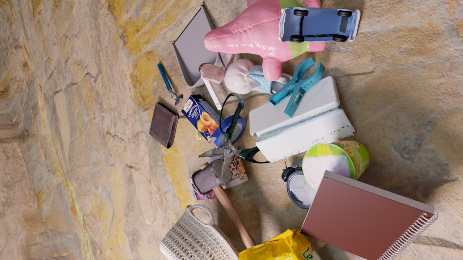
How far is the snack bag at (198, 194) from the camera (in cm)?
93.8
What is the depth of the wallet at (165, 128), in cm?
104.3
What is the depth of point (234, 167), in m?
0.819
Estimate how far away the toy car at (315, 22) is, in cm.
58.0
